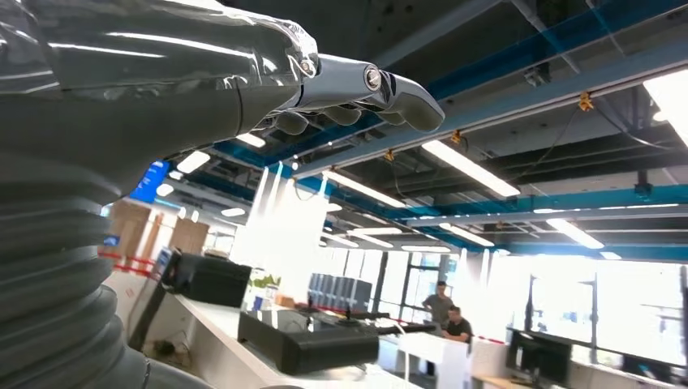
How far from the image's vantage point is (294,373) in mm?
366
